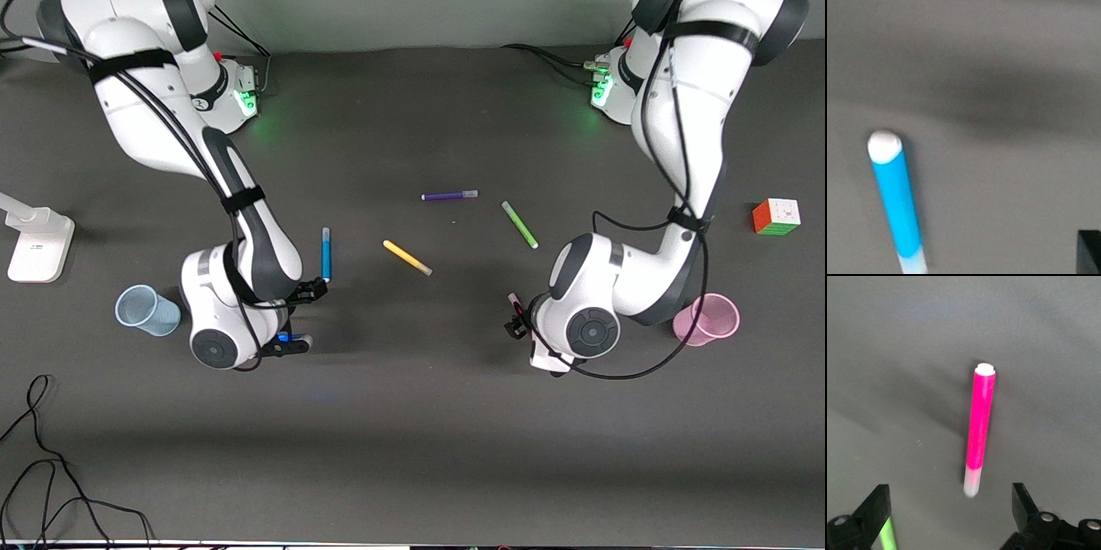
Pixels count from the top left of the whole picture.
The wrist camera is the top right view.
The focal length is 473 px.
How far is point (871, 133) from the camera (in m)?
0.207
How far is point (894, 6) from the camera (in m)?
0.158
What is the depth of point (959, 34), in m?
0.163
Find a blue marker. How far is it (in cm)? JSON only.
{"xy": [898, 205], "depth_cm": 22.0}
